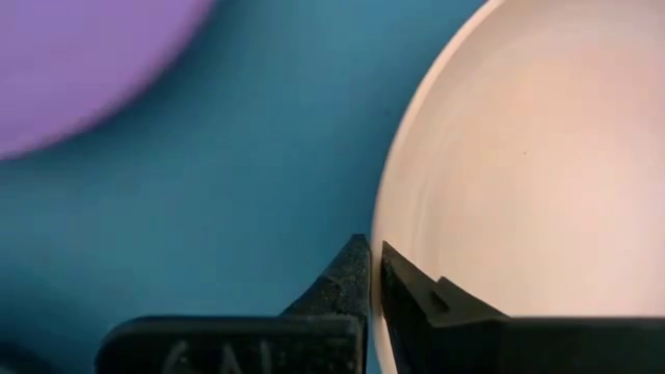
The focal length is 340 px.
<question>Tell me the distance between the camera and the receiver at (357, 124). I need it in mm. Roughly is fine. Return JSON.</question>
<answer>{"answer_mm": null}</answer>
<question>Range to the pink plate at (530, 178)? I need it in mm. Roughly is fine. Return JSON.</question>
<answer>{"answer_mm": 139}</answer>
